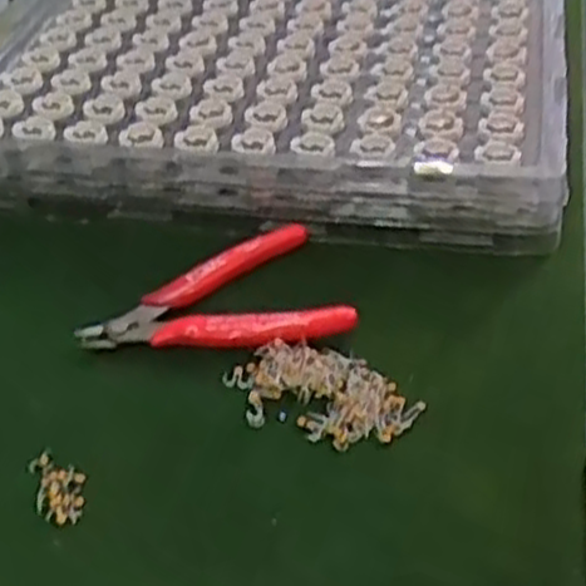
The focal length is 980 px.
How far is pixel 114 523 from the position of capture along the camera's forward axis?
0.379m

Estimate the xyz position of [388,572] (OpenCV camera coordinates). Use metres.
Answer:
(0.034, 0.101, 0.355)

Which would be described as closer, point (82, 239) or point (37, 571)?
point (37, 571)

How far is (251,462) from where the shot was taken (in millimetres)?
400

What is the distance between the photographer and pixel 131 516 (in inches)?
14.99

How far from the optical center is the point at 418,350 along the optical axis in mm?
435

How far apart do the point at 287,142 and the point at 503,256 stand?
127mm

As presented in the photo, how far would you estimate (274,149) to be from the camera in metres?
0.507

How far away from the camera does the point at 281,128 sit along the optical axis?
20.58 inches

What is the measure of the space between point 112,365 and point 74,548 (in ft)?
0.317

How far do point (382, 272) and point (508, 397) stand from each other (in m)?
0.098

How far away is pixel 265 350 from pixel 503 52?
25.1 cm

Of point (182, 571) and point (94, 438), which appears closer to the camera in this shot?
point (182, 571)

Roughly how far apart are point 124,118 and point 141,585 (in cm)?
27.9

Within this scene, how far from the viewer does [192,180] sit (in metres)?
0.508

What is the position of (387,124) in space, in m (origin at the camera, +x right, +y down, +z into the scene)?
(0.050, -0.089, 0.517)

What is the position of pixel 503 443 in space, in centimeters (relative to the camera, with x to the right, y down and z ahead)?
(8.5, 6.1, 39.7)

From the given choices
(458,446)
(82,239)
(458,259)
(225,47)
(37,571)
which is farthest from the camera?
(225,47)

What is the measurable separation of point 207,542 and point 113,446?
63mm

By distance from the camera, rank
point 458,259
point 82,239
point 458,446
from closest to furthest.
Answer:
point 458,446, point 458,259, point 82,239

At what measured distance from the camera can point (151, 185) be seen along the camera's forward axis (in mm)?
512

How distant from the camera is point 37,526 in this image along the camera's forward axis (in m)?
0.377

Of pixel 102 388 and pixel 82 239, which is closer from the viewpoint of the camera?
pixel 102 388
